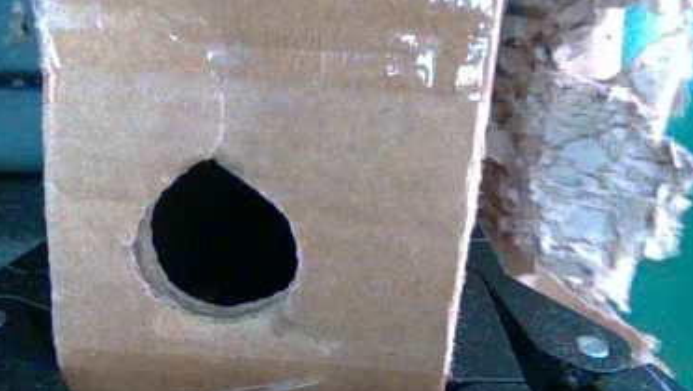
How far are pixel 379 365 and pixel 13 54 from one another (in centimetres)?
29.1

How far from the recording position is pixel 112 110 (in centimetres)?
8.3

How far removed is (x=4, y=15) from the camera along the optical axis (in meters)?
0.329

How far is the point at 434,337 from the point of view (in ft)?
0.311

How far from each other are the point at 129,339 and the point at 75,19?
0.038 m

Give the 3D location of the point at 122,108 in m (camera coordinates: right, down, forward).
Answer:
(-0.024, -0.009, 0.083)

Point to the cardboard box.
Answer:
[284,51]

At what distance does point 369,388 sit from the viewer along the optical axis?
0.097 m

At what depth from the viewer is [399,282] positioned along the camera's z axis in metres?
0.092

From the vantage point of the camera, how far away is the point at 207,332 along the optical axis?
0.309 ft

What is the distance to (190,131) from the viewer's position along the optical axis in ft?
0.278

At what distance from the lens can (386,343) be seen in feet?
0.312

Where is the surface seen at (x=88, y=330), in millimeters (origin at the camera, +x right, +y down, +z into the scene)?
(-31, 16, 94)
